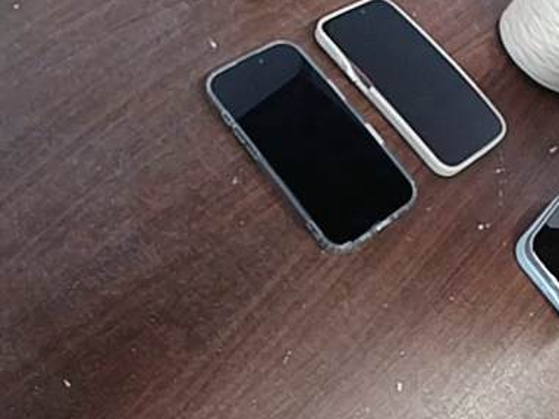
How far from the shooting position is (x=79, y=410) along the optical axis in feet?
0.823

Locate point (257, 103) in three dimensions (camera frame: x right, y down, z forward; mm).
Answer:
(-15, -71, 323)

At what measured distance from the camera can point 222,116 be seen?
0.327 meters

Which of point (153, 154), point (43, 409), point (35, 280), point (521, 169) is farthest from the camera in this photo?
point (521, 169)

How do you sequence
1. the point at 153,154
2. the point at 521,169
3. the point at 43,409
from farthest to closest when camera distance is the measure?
the point at 521,169 > the point at 153,154 > the point at 43,409

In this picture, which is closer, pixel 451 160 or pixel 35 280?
pixel 35 280

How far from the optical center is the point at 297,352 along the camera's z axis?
275mm

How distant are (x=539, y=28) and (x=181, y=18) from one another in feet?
0.910

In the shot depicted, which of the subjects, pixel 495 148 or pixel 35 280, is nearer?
pixel 35 280

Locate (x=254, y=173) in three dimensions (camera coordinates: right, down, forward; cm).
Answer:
(-1.6, -2.3, 31.4)

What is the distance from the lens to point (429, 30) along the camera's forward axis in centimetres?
37.8

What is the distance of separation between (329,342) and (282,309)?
0.033 metres

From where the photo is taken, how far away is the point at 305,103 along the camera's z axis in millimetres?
326

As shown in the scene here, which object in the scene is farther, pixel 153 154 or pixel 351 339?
pixel 153 154

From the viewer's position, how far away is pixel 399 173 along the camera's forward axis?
1.029 feet

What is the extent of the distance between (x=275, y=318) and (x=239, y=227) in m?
0.059

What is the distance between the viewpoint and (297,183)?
0.999 ft

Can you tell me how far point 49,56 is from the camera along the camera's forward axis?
33.7 cm

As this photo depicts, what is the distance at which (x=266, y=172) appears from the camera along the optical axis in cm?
31.4

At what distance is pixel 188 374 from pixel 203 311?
0.038 meters

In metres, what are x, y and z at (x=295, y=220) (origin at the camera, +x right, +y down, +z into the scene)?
(0.010, 0.007, 0.305)

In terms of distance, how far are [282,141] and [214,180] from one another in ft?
0.163

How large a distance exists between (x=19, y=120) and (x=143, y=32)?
0.367ft
